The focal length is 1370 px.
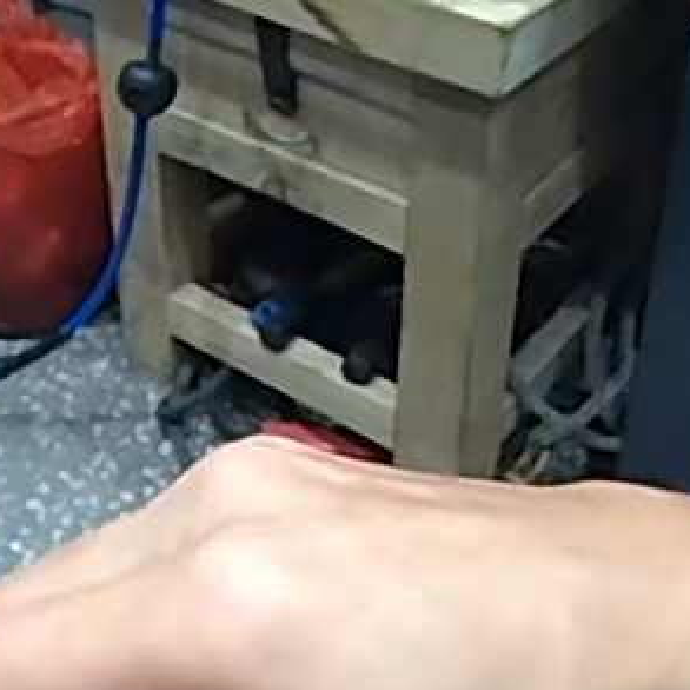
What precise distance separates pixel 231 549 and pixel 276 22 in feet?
3.18

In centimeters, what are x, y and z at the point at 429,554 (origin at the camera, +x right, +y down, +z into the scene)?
(1.4, 3.4, 23.0)

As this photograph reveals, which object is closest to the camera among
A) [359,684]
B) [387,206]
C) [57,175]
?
[359,684]

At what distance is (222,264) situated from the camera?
5.044 ft

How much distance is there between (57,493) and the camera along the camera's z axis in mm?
1429

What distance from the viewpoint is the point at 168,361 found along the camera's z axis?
1.54 m

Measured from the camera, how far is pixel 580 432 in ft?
4.65

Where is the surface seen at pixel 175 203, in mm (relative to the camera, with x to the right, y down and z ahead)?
(-188, -157, 1503)

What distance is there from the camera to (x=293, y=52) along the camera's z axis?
3.797ft

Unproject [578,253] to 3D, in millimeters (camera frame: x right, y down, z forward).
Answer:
(244, -98, 1458)

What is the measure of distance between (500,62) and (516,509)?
855 millimetres

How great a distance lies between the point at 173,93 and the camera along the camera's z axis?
4.116 ft

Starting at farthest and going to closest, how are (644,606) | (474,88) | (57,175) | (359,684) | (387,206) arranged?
(57,175)
(387,206)
(474,88)
(644,606)
(359,684)

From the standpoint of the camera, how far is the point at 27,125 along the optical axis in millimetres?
1406

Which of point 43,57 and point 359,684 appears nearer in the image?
point 359,684

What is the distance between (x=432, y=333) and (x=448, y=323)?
21 millimetres

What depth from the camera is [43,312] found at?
158.3 centimetres

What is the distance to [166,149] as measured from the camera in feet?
4.38

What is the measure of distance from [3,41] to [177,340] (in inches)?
15.32

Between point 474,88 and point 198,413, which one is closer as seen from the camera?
point 474,88

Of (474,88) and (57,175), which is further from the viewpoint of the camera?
(57,175)

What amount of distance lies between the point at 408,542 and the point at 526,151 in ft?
3.46
